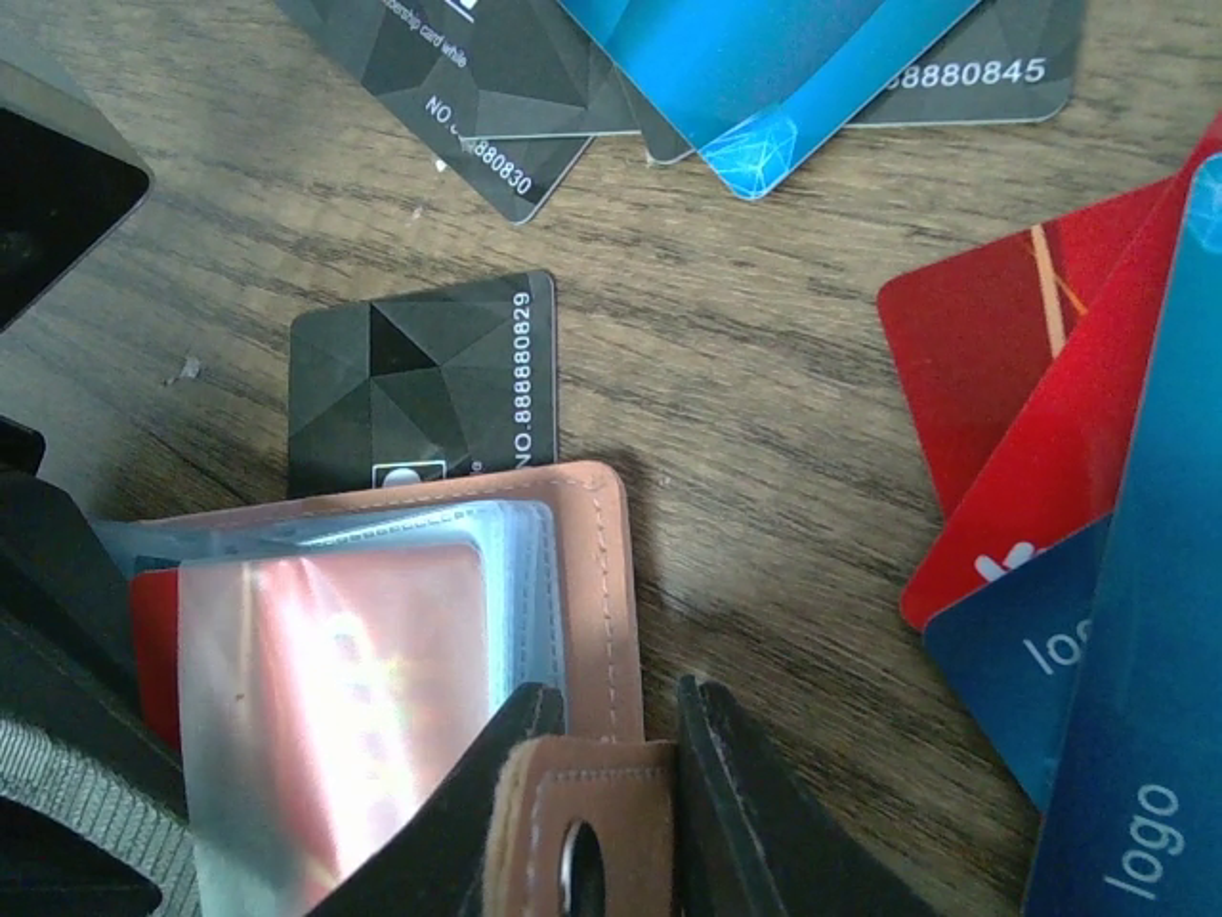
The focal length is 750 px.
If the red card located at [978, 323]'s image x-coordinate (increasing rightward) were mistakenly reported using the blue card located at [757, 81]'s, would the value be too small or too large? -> too small
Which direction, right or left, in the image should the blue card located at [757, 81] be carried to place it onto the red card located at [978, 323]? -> right
